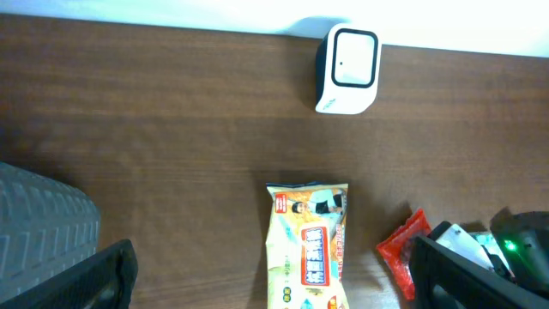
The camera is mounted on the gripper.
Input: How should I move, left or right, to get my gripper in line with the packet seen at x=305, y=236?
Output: Right.
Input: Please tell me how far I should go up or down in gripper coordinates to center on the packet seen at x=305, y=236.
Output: 0.219 m down.
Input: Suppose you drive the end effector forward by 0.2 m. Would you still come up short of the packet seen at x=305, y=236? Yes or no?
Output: Yes.
